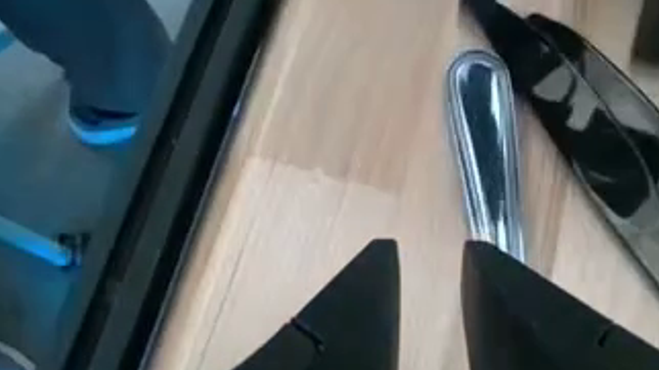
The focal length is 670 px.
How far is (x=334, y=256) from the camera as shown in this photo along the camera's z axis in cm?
18.6

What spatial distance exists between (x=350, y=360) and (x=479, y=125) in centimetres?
13.6

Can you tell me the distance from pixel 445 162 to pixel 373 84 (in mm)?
33

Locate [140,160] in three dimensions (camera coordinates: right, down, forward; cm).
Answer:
(-5.3, -0.7, 19.2)

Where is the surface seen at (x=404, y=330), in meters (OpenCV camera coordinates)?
(0.020, 0.039, 0.179)

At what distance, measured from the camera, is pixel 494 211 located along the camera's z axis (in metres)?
0.184

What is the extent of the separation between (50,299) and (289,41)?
2.813ft

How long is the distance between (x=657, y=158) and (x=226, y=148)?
124 millimetres

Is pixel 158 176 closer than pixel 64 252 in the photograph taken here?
Yes

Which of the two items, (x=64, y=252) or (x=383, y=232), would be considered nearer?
(x=383, y=232)

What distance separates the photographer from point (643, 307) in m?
0.179

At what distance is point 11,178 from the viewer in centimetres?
100.6

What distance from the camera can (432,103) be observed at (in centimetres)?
19.9

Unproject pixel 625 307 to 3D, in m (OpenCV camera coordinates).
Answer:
(0.082, 0.034, 0.180)

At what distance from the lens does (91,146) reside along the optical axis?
3.311 feet

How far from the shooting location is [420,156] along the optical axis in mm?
194

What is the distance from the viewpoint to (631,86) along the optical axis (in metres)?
0.193

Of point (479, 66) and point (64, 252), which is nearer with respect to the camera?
point (479, 66)

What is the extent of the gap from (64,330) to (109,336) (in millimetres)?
12

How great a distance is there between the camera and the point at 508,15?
0.202 m

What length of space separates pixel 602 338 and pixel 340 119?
13.5cm
